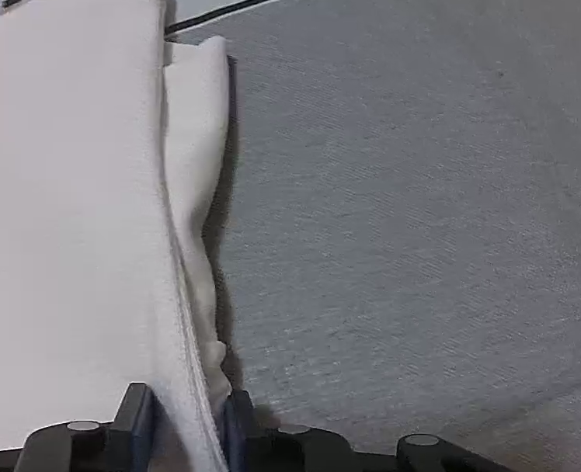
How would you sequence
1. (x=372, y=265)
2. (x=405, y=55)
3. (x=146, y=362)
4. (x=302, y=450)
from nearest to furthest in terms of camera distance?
(x=302, y=450)
(x=146, y=362)
(x=372, y=265)
(x=405, y=55)

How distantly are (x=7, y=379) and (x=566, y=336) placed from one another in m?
0.183

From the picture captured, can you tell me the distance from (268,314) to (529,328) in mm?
88

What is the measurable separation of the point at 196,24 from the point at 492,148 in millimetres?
133

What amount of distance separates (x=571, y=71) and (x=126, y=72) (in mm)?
181

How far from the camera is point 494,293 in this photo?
0.616 feet

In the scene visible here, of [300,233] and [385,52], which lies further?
[385,52]

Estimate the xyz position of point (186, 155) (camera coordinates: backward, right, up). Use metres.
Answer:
(-0.186, -0.034, 0.026)

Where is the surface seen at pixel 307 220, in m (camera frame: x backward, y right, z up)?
(-0.202, 0.006, 0.005)

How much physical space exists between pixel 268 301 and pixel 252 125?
0.069 m

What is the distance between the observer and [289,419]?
17.6 cm

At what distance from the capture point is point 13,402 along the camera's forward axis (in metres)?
0.156

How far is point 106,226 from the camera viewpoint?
0.568 feet

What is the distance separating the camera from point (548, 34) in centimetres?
22.8

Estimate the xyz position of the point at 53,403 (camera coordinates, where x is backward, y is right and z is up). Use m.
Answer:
(-0.155, -0.068, -0.049)

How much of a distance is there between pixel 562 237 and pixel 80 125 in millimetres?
176

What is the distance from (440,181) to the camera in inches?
8.06

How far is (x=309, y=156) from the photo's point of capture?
21.2cm

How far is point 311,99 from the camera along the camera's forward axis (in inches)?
8.70

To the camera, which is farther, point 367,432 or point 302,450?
point 367,432

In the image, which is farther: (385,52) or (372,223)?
(385,52)

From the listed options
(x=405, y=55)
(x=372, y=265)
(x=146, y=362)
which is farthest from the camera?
(x=405, y=55)

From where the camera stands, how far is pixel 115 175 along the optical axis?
18.0cm
